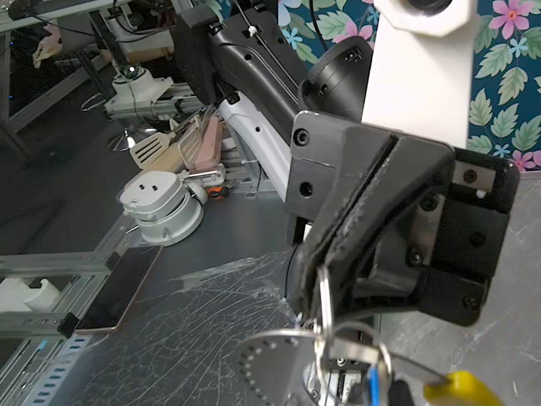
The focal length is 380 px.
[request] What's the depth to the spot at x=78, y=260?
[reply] about 84.2 centimetres
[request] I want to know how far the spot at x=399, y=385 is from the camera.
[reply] about 8.5 centimetres
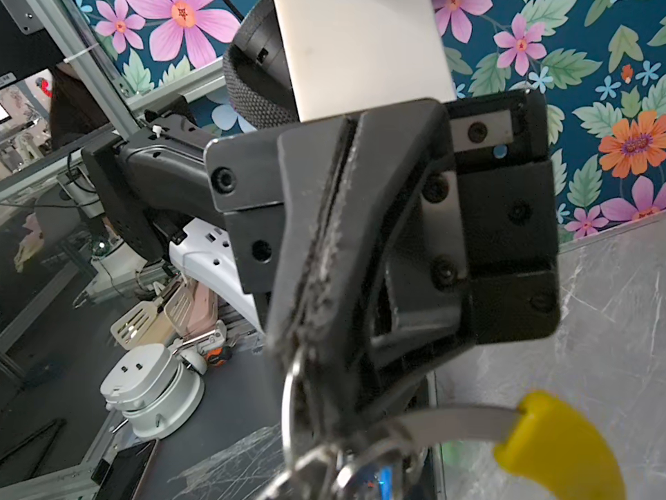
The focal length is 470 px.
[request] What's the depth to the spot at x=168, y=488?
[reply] about 64.9 centimetres
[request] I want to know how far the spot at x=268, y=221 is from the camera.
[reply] about 15.2 centimetres
